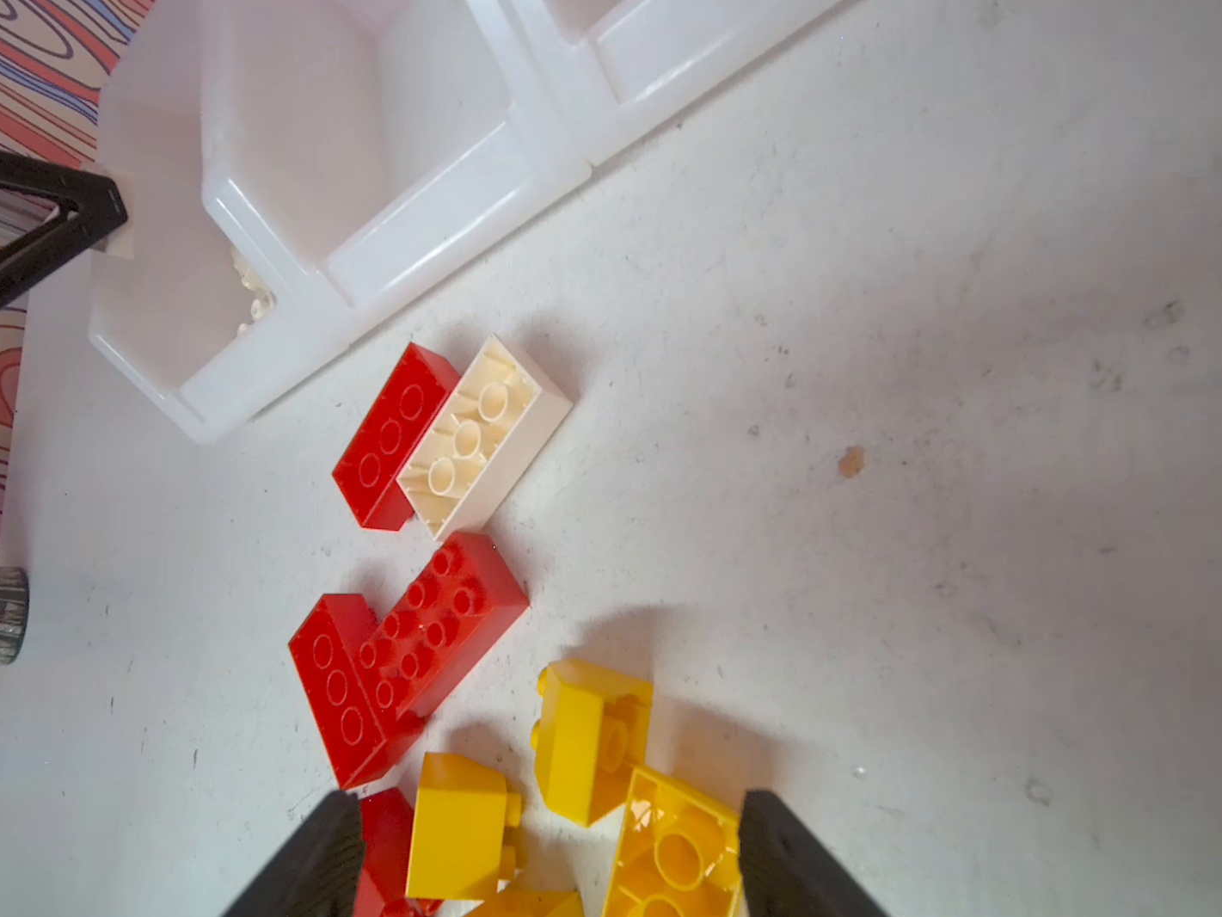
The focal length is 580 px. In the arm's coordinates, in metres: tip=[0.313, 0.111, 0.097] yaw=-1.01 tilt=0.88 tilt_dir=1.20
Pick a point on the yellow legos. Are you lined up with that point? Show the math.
Yellow legos: pixel (668, 881)
Spot straight below the gripper: (712, 737)
Offset right in the picture ≈ -0.006 m
Offset up in the picture ≈ -0.029 m
Picture right, in the arm's axes = (cos(yaw), sin(yaw)) = (cos(-1.01), sin(-1.01)) = (0.532, -0.847)
Picture up, in the arm's axes = (-sin(yaw), cos(yaw)) = (0.847, 0.532)
Move = offset right × picture right + offset up × picture up = -0.006 × (0.532, -0.847) + (-0.029) × (0.847, 0.532) = (-0.028, -0.010) m
New position = tip + move = (0.313, 0.111) + (-0.028, -0.010) = (0.285, 0.101) m
Distance to move = √((-0.028)² + (-0.010)²) = 0.030 m
Lined up (within 0.02 m)? 0.030 ≥ 0.02, so no
